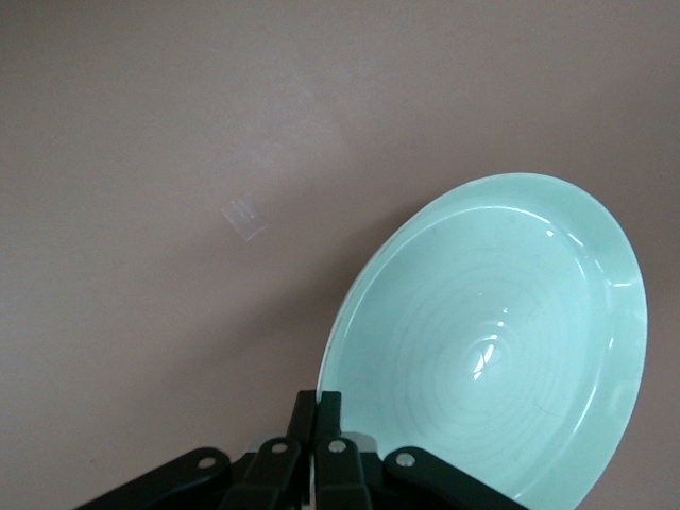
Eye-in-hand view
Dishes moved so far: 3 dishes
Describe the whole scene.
A shiny, pale aqua dish is at the lower right, with its edge at the tips of a black gripper. Behind it is a plain brownish-grey surface with a soft shadow and a small clear patch that looks like tape.
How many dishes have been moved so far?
3 dishes
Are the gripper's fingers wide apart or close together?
They are close together.
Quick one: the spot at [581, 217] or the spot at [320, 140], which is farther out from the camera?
spot at [320, 140]
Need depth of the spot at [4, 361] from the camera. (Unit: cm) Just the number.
32.1
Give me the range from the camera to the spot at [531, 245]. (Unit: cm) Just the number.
18.7
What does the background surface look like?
It is a plain, smooth, brownish-grey surface.
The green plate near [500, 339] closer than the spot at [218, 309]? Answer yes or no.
Yes.
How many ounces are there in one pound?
16 ounces
